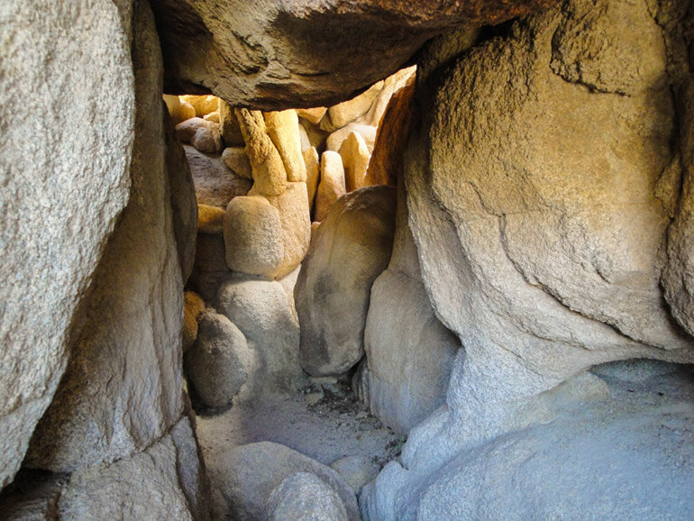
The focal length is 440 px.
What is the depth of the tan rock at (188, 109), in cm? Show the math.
Endpoints: (184, 101), (184, 121)
Physical size: about 17.6 cm
Size in pixels = 121 - 101 = 20 px
Distance = focal length * physical size / size in pixels = 440 * 17.6 / 20 = 387.2 cm
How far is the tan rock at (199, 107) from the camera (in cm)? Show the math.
Endpoints: (181, 99), (218, 100)
Physical size: about 37.4 cm
Size in pixels = sqrt((218 - 181)^2 + (100 - 99)^2) = 37 px
Distance = focal length * physical size / size in pixels = 440 * 37.4 / 37 = 444.8 cm
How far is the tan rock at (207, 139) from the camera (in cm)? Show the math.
Endpoints: (206, 121), (206, 154)
Physical size: about 26.3 cm
Size in pixels = 154 - 121 = 33 px
Distance = focal length * physical size / size in pixels = 440 * 26.3 / 33 = 350.7 cm
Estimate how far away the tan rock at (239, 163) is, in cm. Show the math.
Endpoints: (231, 147), (244, 178)
Physical size: about 25.9 cm
Size in pixels = sqrt((244 - 231)^2 + (178 - 147)^2) = 34 px
Distance = focal length * physical size / size in pixels = 440 * 25.9 / 34 = 335.2 cm
